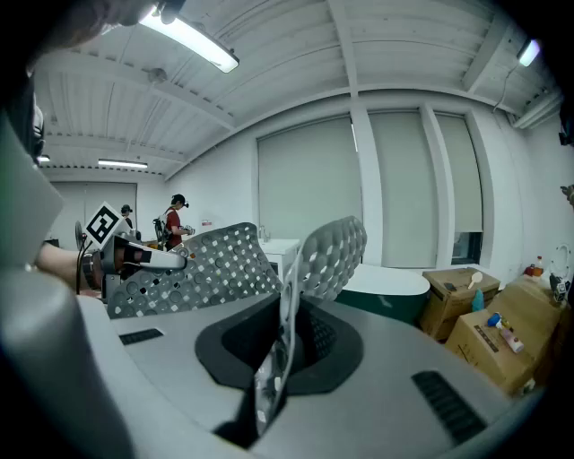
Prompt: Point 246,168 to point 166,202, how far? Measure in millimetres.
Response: 3833 millimetres or so.

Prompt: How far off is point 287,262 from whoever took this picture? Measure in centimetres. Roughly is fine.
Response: 148 centimetres or so.

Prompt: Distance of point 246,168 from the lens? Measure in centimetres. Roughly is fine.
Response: 213 centimetres or so.

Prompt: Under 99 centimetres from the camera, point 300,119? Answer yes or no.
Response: no

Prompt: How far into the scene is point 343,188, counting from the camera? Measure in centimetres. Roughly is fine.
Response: Point 343,188 sits about 166 centimetres away.

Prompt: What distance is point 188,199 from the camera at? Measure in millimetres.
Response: Roughly 2984 millimetres from the viewpoint.

